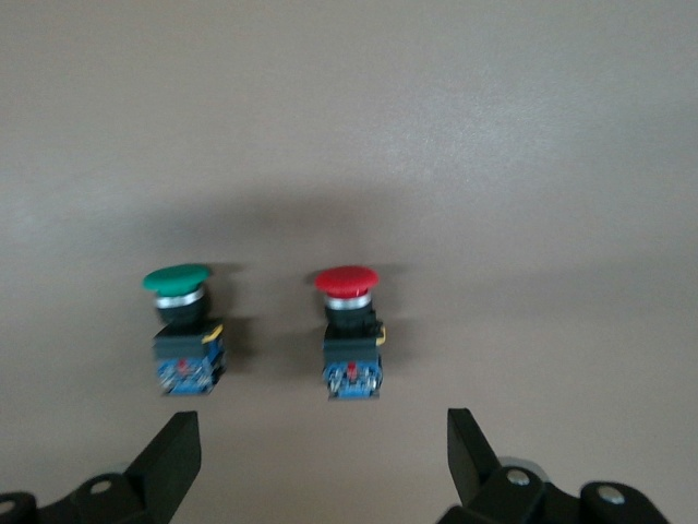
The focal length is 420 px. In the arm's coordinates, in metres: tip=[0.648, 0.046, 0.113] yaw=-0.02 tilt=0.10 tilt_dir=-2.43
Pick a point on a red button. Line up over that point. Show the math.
Red button: at (351, 329)
Going straight down, the gripper lands at: (343, 334)
Gap right in the image ≈ 0.005 m
Gap up in the image ≈ 0.002 m
Image right, in the arm's axes = (cos(yaw), sin(yaw)) = (cos(-0.02), sin(-0.02)) = (1.000, -0.020)
Image up, in the arm's axes = (-sin(yaw), cos(yaw)) = (0.020, 1.000)
Move = gap right · image right + gap up · image up = 0.005 · (1.000, -0.020) + 0.002 · (0.020, 1.000) = (0.005, 0.002) m
New position = tip + move = (0.648, 0.046) + (0.005, 0.002) = (0.653, 0.048) m
Distance to move = √(0.005² + 0.002²) = 0.005 m
Lined up to begin with (within 0.02 m)? 0.005 < 0.02, so yes
